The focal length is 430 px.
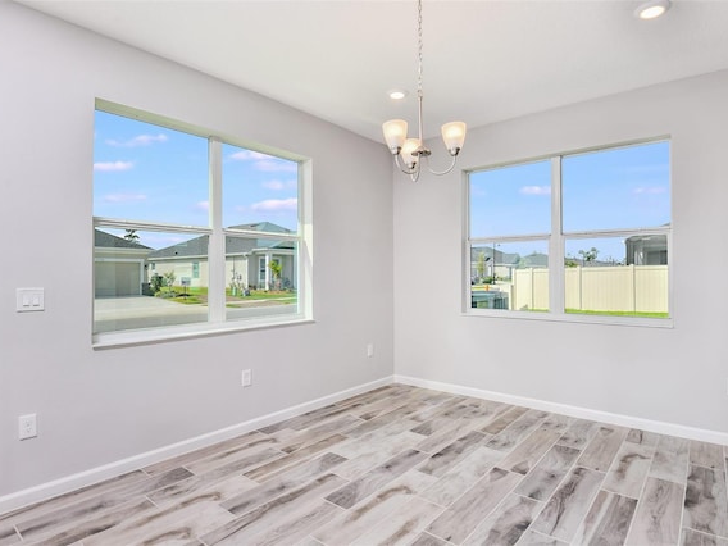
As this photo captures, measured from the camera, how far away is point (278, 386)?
360 centimetres

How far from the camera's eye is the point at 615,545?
192 centimetres

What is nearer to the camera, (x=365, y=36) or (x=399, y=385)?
(x=365, y=36)

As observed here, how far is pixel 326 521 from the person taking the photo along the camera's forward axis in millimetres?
2138

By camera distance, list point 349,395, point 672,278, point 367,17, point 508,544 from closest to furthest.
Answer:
point 508,544, point 367,17, point 672,278, point 349,395

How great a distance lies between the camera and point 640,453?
2.87 m

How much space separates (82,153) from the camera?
255 cm

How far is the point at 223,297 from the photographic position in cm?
335

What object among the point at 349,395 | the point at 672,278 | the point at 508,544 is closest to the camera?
the point at 508,544

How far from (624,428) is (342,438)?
7.25ft

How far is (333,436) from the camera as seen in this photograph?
3.24m

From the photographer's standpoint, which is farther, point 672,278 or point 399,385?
point 399,385

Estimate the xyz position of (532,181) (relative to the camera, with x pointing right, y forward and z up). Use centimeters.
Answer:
(159, 402, 87)

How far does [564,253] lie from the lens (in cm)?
381

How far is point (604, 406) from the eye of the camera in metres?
3.49

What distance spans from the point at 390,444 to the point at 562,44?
2.90 m

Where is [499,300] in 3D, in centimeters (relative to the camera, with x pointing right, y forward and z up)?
(134, 421, -27)

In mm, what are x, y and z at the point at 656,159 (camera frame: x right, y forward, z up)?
(2330, 3363, 901)

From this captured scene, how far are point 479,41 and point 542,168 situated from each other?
1679 mm

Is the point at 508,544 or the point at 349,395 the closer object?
the point at 508,544

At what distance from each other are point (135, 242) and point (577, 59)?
3.22 m

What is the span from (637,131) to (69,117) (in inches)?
156

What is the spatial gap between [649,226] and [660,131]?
2.39ft
